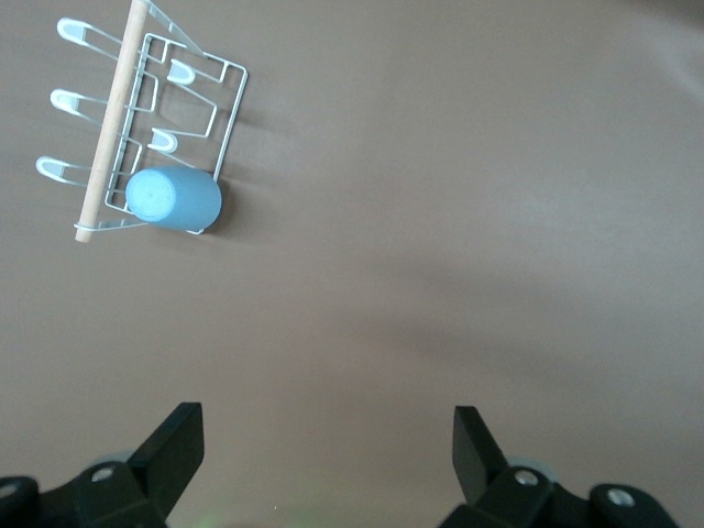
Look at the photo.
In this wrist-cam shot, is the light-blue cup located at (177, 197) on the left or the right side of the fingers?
Left for the light-blue cup located at (177, 197).
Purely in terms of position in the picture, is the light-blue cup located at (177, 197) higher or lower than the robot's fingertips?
In the picture, the light-blue cup located at (177, 197) appears higher than the robot's fingertips.
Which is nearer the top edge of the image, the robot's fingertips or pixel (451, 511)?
The robot's fingertips are closer to the top edge than pixel (451, 511).
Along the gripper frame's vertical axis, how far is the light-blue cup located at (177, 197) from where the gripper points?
Go 11.1 cm up.
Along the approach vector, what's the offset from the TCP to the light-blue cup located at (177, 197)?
The light-blue cup located at (177, 197): 28.1 cm.
